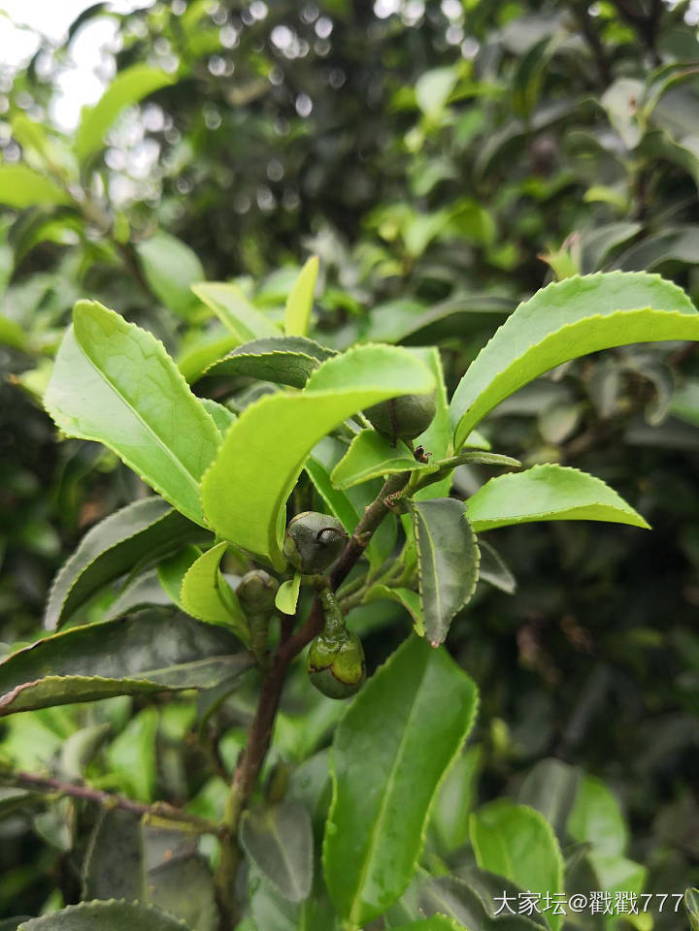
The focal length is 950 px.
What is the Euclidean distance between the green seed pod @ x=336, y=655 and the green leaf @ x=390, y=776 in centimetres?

Around 4.4 cm

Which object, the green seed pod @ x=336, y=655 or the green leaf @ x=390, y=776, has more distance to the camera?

The green leaf

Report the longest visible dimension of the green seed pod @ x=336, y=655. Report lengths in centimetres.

Around 1.8 cm

